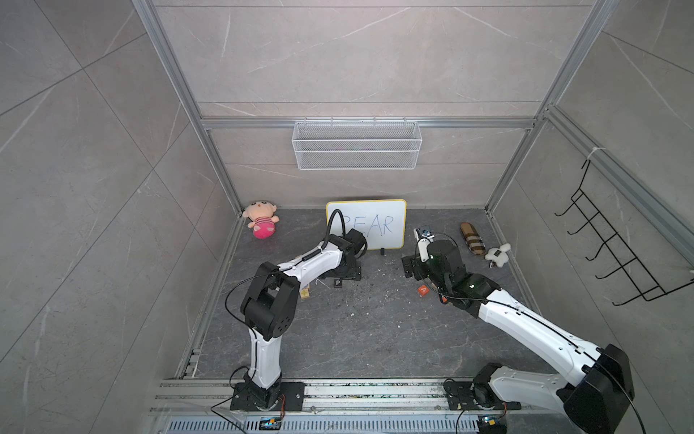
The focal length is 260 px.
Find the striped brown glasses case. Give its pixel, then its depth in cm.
(473, 241), 107.9 cm
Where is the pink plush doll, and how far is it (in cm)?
(261, 214), 112.0 cm
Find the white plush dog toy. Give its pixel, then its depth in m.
(498, 256), 1.027 m
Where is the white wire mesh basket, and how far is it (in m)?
(312, 150), 0.956 m
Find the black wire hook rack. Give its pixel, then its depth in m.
(648, 288), 0.595 m
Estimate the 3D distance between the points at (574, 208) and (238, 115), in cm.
113.2
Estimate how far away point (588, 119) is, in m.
0.77
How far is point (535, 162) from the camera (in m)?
0.97
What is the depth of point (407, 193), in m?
1.21
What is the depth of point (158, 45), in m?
0.74
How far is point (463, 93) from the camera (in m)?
0.88
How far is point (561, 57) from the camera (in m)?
0.80
